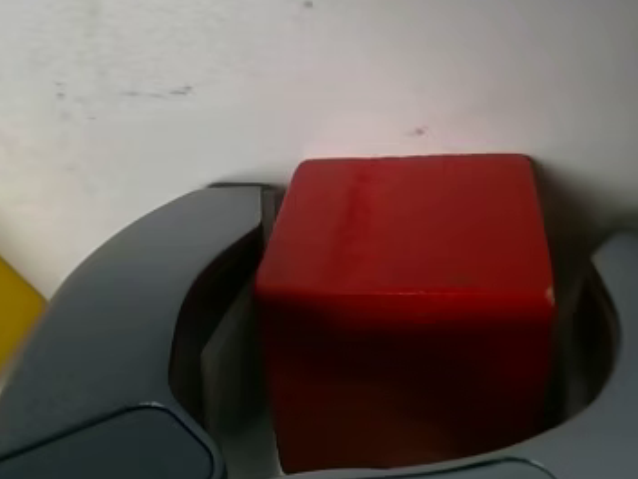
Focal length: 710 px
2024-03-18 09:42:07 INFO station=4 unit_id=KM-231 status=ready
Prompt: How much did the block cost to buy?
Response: The photo can't tell me that.

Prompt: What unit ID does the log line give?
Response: KM-231

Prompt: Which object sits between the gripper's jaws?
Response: The red cube

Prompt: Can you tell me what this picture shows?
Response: A close-up of a red cube between the dark grey jaws of a gripper, over a pale, slightly marked surface, with a bit of something yellow at the left edge.

Prompt: How much further from the camera does the point at (x=64, y=116) appear to be than the point at (x=470, y=385) (mm)?
Response: 27 millimetres

Prompt: Report the depth value at the point at (x=75, y=205). Answer in mm.
Response: 139 millimetres

Prompt: quick q: the red cube @ (x=407, y=313) under 50 millimetres from the cam? (Y/N)
Response: N

